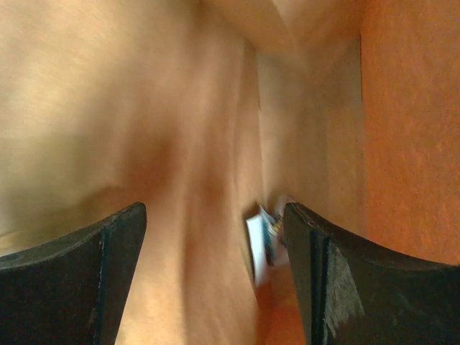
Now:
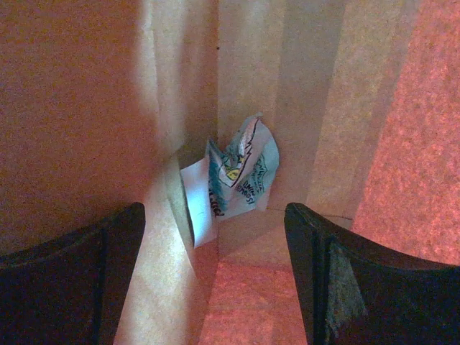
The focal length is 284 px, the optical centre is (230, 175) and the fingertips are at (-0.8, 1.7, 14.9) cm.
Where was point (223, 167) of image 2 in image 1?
[270, 224]
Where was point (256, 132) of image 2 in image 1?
[288, 202]
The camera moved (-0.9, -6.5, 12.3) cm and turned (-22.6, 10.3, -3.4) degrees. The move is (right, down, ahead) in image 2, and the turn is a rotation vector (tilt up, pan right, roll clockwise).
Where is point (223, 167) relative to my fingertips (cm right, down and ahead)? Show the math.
Match in image 1: (270, 224)
Lens distortion: small
Corrected for the turn = (270, 224) rotated by (22.6, -10.3, 3.4) degrees = (219, 111)
Parallax in y = 111 − 167 = -56 px
Pixels from centre = 111 − 175 = -64 px
Depth = (focal length × move down − pixels from centre × move ahead) / parallax = (284 × (-6.5) − (-64) × 12.3) / (-56) = (-1846 − (-787.2)) / (-56) = -1058.8 / (-56) = 18.9 cm
Right of the camera = (x − centre x) × depth / focal length = (223 − 230) × 18.9 / 284 = -0.5 cm
Down from the camera = (y − centre y) × depth / focal length = (167 − 175) × 18.9 / 284 = -0.5 cm
Offset = (right, down, depth) − fingertips = (-0.5, -0.5, 18.9) − (-0.8, 1.7, 14.9) = (0.3, -2.2, 4.0) cm
Between the fingers? no
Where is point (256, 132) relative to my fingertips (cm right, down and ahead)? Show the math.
Match in image 1: (288, 202)
Lens distortion: small
Corrected for the turn = (288, 202) rotated by (22.6, -10.3, 3.4) degrees = (238, 90)
Parallax in y = 90 − 132 = -42 px
Pixels from centre = 90 − 175 = -85 px
Depth = (focal length × move down − pixels from centre × move ahead) / parallax = (284 × (-6.5) − (-85) × 12.3) / (-42) = (-1846 − (-1045.5)) / (-42) = -800.5 / (-42) = 19.1 cm
Right of the camera = (x − centre x) × depth / focal length = (256 − 230) × 19.1 / 284 = 1.7 cm
Down from the camera = (y − centre y) × depth / focal length = (132 − 175) × 19.1 / 284 = -2.9 cm
Offset = (right, down, depth) − fingertips = (1.7, -2.9, 19.1) − (-0.8, 1.7, 14.9) = (2.5, -4.6, 4.2) cm
Between the fingers? no
